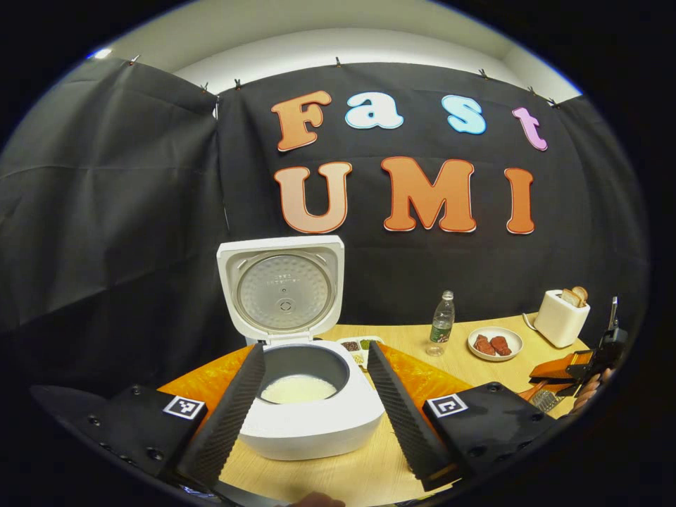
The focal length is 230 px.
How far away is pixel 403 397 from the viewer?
0.078 meters

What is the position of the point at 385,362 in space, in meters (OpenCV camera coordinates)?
(0.029, 0.071, 0.114)

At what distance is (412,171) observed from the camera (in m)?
0.750

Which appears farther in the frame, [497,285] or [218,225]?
[218,225]

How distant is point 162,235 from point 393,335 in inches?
35.97

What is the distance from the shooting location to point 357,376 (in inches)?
13.39

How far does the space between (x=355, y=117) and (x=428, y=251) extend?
26.30 inches

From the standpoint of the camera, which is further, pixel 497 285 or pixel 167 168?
pixel 497 285

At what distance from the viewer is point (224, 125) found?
86.8 centimetres

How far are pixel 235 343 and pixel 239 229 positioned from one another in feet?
2.133

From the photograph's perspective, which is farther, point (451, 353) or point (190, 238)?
point (190, 238)

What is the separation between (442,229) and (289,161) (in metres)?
0.687

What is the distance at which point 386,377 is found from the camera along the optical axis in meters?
0.103

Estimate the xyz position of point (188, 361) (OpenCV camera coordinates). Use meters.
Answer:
(-0.579, 0.493, 0.647)

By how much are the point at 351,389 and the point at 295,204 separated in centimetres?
79.0

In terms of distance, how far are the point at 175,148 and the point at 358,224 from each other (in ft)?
2.725

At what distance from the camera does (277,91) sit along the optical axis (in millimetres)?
793

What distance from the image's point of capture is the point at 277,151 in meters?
0.863

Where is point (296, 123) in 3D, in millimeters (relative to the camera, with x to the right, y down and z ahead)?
(-165, -646, 817)

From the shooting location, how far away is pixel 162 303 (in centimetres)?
58.6

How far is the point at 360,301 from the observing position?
2.947 feet

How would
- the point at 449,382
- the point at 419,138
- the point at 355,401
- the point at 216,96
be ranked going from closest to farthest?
the point at 449,382
the point at 355,401
the point at 419,138
the point at 216,96

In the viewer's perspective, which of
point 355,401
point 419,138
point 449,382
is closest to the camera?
point 449,382
